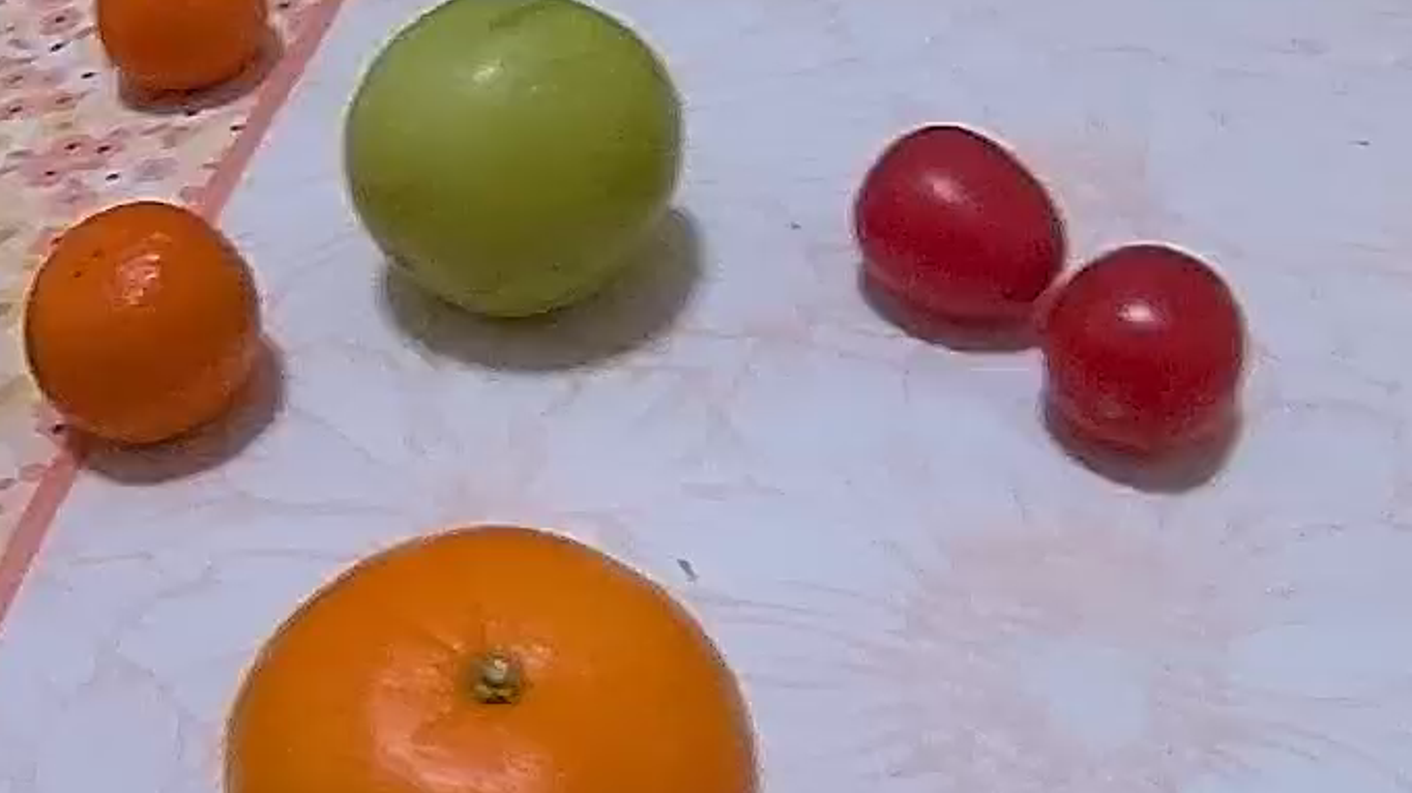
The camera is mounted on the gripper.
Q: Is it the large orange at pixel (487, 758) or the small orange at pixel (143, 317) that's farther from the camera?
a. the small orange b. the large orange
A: a.
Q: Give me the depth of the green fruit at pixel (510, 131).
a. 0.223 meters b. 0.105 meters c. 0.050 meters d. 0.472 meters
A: a.
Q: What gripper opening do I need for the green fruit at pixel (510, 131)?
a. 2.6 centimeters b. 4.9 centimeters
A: b.
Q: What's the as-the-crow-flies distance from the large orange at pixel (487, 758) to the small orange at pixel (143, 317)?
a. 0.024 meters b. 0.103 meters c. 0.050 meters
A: b.
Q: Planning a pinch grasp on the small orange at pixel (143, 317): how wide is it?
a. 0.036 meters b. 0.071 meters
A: a.
